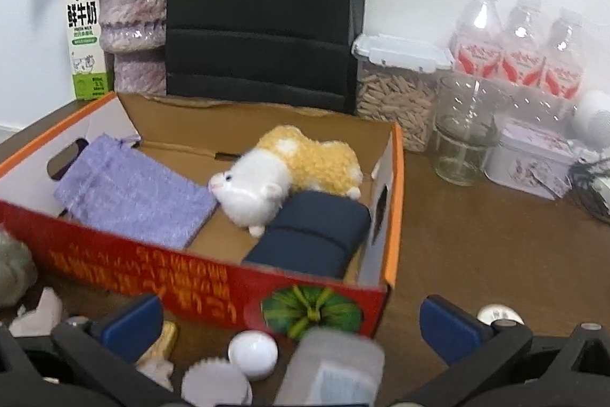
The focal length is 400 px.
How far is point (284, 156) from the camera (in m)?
0.35
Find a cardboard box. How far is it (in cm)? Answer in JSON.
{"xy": [202, 281], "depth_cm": 22.6}
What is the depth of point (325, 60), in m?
0.45
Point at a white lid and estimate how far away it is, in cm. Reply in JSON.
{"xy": [388, 50], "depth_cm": 41.9}
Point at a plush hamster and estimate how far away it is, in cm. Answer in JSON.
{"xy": [285, 163], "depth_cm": 35.0}
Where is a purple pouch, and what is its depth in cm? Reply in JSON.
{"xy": [116, 190], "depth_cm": 34.4}
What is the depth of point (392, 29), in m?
0.51
